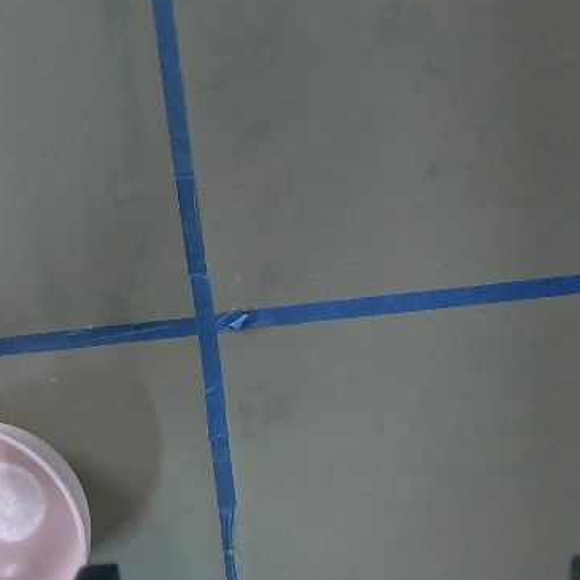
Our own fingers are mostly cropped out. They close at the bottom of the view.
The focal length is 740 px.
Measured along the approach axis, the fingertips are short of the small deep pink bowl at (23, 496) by 23.1 centimeters.
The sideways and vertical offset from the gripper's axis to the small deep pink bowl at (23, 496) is 15.6 centimeters left and 6.6 centimeters down.
